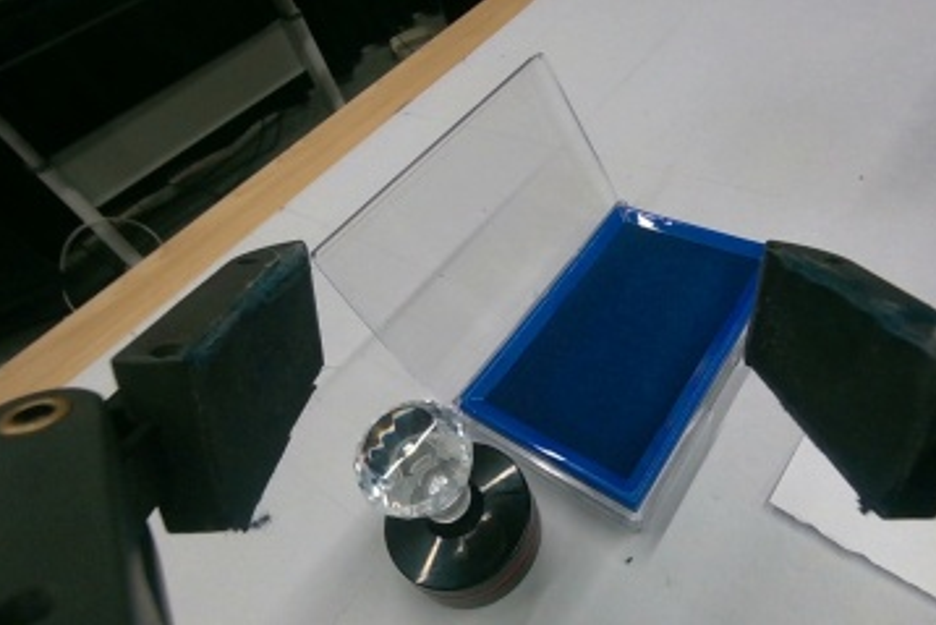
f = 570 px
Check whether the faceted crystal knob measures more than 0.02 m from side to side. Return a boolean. true
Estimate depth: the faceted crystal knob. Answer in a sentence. The camera is separated from the faceted crystal knob by 0.16 m.
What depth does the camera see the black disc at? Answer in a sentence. The camera is separated from the black disc by 0.18 m.
